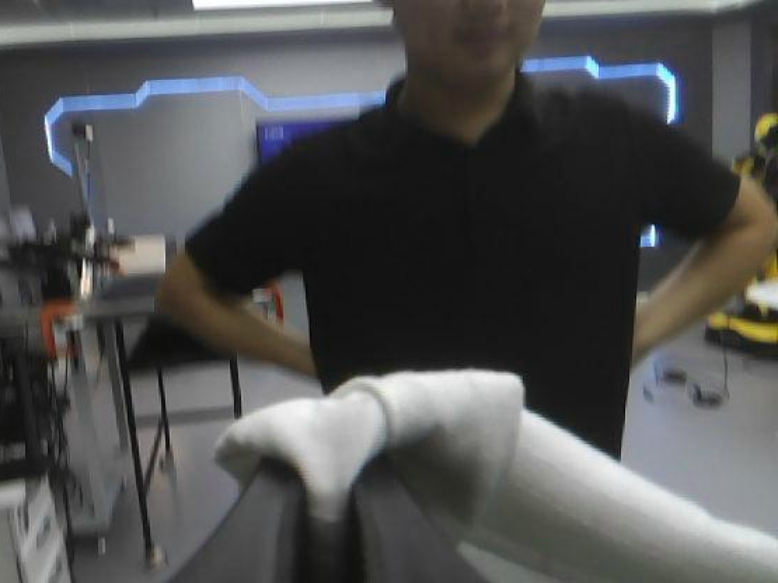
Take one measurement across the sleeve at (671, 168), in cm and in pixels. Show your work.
True span ≈ 9.2 cm
Edges: (639, 211), (691, 142)
Span in the image = sqrt((691 - 639)^2 + (211 - 142)^2) = 86 px
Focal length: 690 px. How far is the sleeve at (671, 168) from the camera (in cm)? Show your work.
Depth = focal length * true span / span in the image = 690 * 9.2 / 86 = 73.8 cm
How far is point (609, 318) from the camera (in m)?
0.732
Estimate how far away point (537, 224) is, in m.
0.698
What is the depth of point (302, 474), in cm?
10.0
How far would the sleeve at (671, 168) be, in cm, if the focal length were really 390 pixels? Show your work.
Depth = focal length * true span / span in the image = 390 * 9.2 / 86 = 41.7 cm
